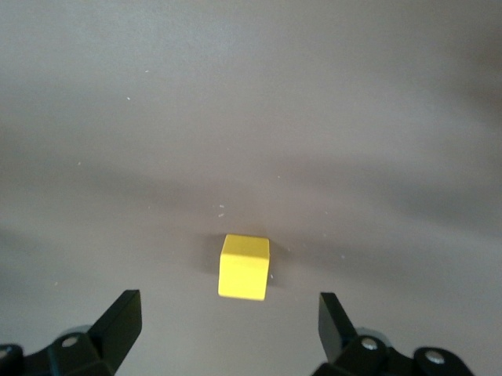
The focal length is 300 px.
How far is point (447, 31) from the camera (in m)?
0.28
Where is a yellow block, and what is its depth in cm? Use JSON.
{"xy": [245, 258], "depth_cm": 30.7}
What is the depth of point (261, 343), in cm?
39.7
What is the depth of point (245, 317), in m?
0.39
